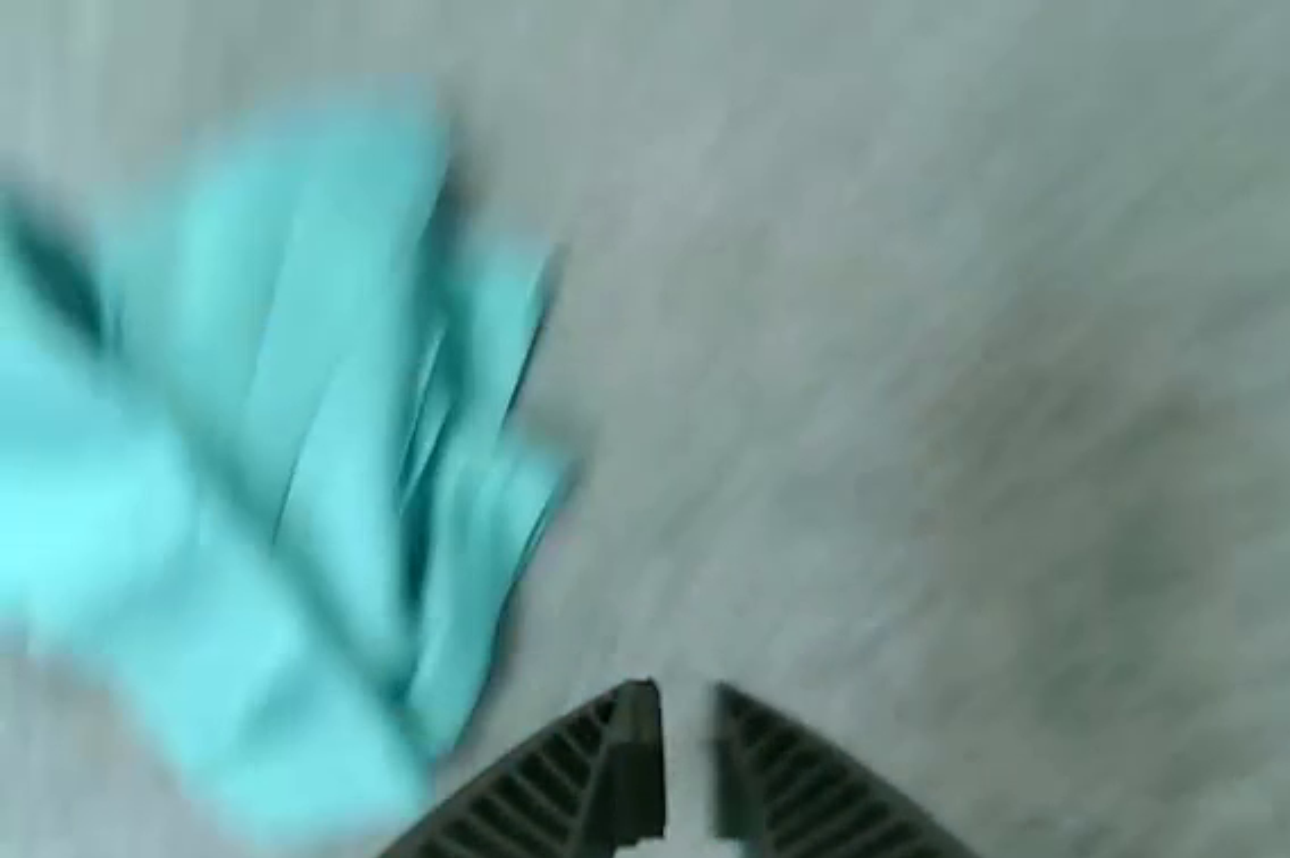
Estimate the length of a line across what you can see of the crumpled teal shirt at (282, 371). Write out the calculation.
Physical size ~ 19.9 cm
Opposite edges: (282, 116), (282, 838)
Size in pixels = 838 - 116 = 722 px
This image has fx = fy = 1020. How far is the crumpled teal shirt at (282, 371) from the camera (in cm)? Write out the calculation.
Depth = focal length * physical size / size in pixels = 1020 * 19.9 / 722 = 28.1 cm
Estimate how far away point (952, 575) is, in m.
0.283
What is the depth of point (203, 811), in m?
0.274
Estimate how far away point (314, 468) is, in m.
0.279
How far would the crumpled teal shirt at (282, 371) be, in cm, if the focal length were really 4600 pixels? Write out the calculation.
Depth = focal length * physical size / size in pixels = 4600 * 19.9 / 722 = 126.8 cm
